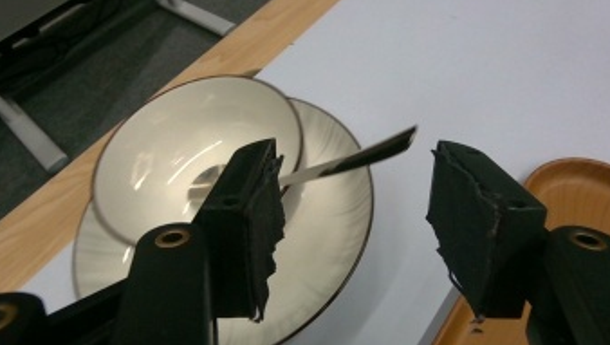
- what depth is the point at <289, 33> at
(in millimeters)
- 405 mm
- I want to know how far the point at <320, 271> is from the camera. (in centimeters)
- 21.7 cm
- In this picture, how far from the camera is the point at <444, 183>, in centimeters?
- 9.6 cm
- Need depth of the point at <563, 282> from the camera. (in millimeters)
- 63 mm
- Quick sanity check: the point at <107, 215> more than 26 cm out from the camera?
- no
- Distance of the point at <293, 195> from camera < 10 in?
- yes
